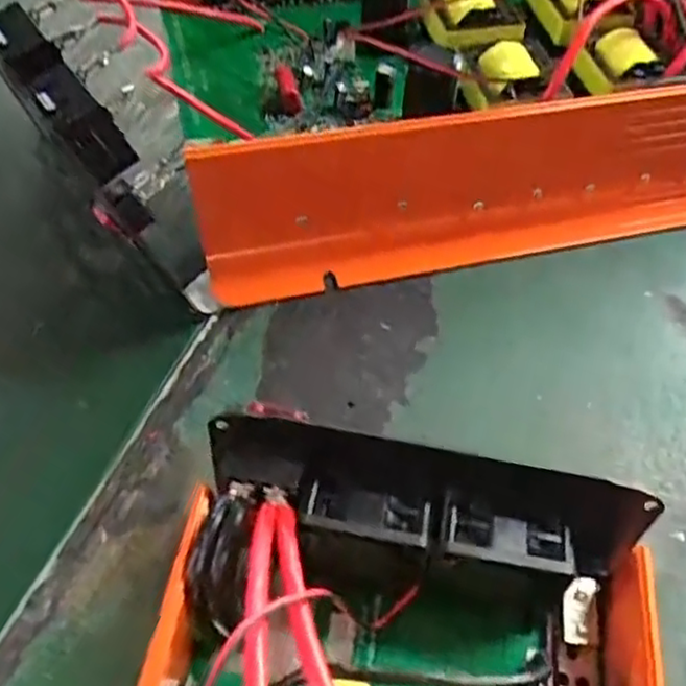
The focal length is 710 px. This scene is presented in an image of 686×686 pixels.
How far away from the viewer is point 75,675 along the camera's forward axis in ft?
0.750

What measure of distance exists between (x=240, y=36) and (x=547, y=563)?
1.035 feet

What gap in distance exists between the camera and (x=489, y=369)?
0.966 ft

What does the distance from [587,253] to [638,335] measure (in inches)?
1.89

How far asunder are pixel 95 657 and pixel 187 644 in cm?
5.3

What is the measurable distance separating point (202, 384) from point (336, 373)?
0.053 metres

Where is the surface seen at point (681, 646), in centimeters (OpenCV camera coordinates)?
(11.4, 10.2, 23.6)

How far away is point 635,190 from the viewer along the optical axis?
33.5cm

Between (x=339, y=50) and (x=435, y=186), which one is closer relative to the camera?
(x=435, y=186)

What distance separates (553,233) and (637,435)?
10.8cm

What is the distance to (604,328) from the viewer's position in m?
0.307

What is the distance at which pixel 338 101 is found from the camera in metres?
0.348

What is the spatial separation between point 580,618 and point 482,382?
103 mm

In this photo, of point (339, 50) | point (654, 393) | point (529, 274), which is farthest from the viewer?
point (339, 50)

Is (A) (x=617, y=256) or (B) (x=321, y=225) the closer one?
(B) (x=321, y=225)

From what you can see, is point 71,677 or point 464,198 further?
point 464,198

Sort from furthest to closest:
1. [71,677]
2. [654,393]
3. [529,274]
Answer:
1. [529,274]
2. [654,393]
3. [71,677]

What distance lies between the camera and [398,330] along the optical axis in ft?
0.989

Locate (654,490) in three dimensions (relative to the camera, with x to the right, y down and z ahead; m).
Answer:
(0.120, 0.056, 0.268)

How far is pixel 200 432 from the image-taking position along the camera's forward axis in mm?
271

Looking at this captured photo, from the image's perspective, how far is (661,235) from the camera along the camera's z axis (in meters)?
0.336

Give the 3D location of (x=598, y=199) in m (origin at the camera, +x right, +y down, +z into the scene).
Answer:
(0.122, -0.068, 0.331)

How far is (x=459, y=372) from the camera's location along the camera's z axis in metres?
0.293
